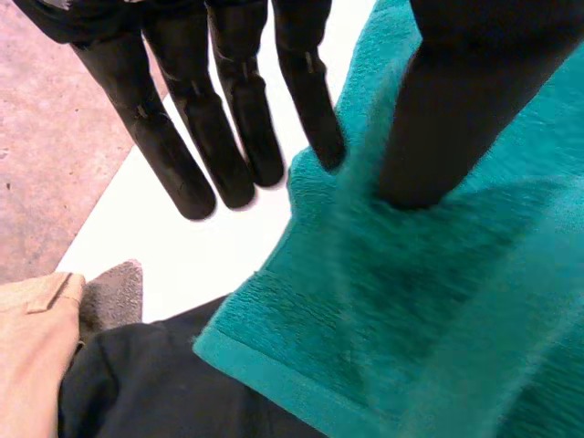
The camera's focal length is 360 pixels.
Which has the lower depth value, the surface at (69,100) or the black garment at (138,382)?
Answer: The black garment at (138,382) is closer to the camera.
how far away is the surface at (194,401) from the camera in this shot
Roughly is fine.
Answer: It's 179 mm away.
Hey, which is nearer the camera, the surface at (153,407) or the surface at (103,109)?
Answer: I'd say the surface at (153,407).
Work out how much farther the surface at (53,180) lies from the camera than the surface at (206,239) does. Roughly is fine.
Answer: 181 mm, approximately.
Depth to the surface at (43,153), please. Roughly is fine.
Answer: The surface at (43,153) sits about 468 mm away.
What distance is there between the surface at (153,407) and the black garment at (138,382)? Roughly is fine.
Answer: That's roughly 22 mm.
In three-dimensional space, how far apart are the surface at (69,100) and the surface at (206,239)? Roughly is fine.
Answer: roughly 341 mm
